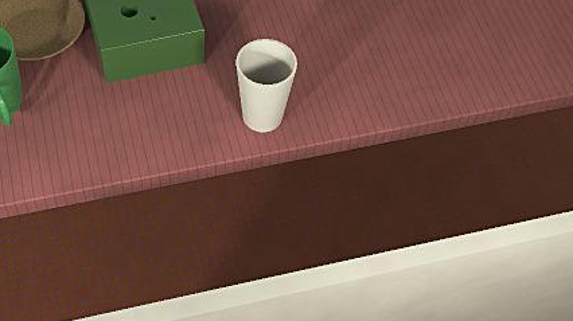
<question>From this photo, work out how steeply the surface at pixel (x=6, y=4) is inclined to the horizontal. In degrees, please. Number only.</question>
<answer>49</answer>
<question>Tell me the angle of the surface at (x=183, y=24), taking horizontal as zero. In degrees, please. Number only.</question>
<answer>0</answer>
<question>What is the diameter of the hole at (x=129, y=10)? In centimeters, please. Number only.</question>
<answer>2.2</answer>
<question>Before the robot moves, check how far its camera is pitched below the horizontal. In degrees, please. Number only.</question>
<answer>57</answer>
